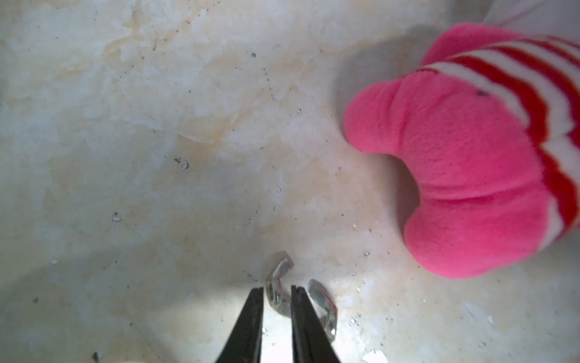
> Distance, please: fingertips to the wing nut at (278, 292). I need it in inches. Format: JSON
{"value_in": 1.3}
